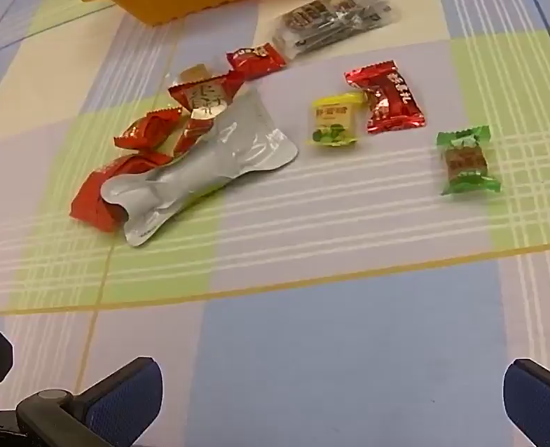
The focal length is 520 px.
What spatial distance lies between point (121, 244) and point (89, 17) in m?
0.323

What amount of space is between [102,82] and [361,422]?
34.9cm

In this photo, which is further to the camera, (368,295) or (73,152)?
(73,152)

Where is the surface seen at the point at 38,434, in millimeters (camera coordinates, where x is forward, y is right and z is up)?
(75, -39, -34)

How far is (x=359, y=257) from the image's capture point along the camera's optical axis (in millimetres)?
260

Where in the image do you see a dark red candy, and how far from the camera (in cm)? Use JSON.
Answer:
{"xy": [391, 99], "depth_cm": 29.6}

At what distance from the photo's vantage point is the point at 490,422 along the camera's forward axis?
196 mm

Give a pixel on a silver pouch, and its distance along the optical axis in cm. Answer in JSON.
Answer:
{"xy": [209, 167], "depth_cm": 29.9}

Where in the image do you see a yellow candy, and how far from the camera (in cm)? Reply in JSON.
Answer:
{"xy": [334, 121], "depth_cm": 30.0}

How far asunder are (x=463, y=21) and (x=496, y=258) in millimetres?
196

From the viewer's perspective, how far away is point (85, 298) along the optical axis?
29.9cm

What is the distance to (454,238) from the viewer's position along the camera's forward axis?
0.818 ft

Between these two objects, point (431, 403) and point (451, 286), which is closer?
point (431, 403)

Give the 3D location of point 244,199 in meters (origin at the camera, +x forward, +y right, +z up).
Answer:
(0.304, -0.018, 0.014)

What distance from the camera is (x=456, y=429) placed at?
7.86 inches

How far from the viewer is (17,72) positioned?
0.496 m

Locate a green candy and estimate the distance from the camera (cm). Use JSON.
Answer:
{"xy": [466, 163], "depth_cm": 25.4}

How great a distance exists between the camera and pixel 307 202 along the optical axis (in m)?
0.289

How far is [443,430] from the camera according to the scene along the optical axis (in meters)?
0.201

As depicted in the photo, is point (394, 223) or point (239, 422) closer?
point (239, 422)

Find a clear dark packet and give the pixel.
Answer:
(334, 19)

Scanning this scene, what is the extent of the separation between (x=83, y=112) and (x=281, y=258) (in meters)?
0.239
